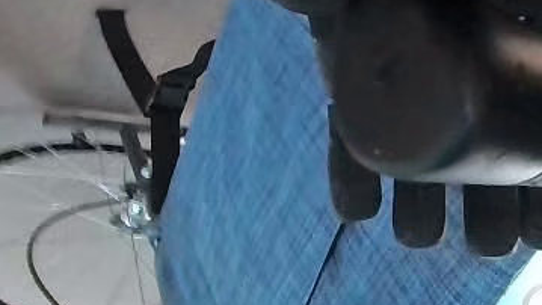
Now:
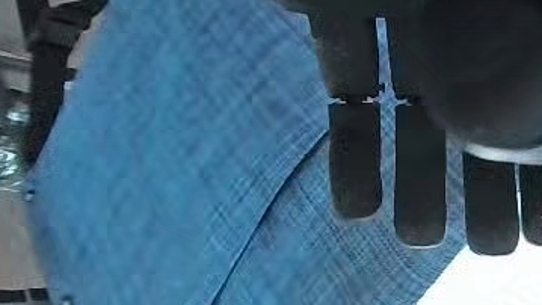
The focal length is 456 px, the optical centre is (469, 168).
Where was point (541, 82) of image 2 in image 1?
moved
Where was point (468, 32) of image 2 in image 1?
moved
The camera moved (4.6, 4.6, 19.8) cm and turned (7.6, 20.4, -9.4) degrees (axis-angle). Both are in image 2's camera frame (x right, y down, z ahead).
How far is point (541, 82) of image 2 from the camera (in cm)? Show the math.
In image 1: it moved, so can't triangulate
Depth ≈ 6.3 cm
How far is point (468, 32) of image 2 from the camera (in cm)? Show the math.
In image 1: it moved, so can't triangulate
Depth ≈ 6.3 cm
